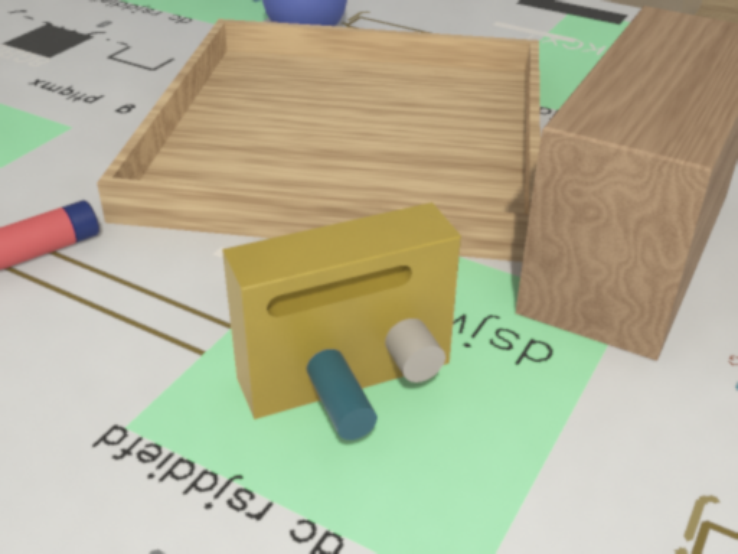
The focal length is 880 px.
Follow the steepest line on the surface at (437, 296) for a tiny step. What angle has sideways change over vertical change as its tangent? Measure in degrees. 0
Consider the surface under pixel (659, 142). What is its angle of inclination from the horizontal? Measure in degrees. 0
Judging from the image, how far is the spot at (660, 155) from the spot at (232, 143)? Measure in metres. 0.220
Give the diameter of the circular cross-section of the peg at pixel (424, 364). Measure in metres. 0.015
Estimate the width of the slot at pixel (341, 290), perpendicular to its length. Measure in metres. 0.008
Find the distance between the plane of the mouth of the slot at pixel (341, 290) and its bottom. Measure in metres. 0.006
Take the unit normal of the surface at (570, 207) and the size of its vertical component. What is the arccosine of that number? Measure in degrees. 90
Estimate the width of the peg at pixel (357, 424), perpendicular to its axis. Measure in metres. 0.013
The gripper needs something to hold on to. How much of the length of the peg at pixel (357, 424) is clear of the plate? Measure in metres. 0.028
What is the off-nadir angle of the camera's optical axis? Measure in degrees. 52
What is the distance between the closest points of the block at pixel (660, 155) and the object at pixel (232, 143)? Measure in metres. 0.005
